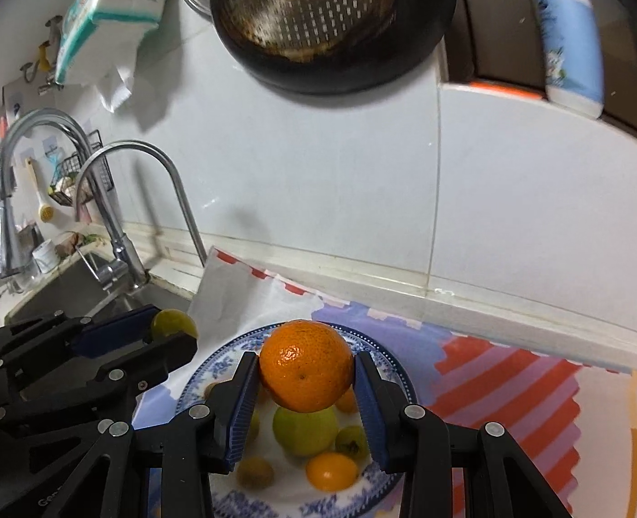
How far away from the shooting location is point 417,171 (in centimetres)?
22.8

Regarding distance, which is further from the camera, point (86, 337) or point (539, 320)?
point (539, 320)

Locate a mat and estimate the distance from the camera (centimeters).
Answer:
(506, 380), 21.5 centimeters

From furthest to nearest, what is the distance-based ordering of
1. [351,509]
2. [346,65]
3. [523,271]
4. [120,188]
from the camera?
1. [120,188]
2. [523,271]
3. [346,65]
4. [351,509]

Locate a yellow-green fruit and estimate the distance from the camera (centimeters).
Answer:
[304,429], 17.1 centimeters

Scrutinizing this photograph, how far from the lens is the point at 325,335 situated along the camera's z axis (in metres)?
0.11

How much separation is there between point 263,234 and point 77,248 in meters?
0.78

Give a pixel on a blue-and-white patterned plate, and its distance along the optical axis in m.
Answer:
[257, 509], 0.139 m

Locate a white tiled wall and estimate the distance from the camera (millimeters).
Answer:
(324, 175), 276 millimeters

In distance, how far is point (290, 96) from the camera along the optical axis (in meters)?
0.24

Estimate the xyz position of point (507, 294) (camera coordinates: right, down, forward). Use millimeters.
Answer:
(194, 31, 237)

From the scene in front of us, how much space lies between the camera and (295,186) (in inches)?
11.83

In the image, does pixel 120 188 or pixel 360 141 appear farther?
pixel 120 188

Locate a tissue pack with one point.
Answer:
(111, 16)

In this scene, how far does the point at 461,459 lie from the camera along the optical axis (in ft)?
0.19

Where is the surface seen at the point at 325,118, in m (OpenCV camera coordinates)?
(0.007, -0.132, 0.241)

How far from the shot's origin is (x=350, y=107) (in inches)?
8.82

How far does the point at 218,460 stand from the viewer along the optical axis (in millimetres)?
58

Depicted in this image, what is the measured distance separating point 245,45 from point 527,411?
422 mm

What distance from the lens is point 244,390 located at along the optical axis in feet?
0.29

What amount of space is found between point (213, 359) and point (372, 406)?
0.24m

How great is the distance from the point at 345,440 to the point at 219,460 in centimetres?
14.8

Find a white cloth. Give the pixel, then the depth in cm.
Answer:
(238, 302), 32.2 cm
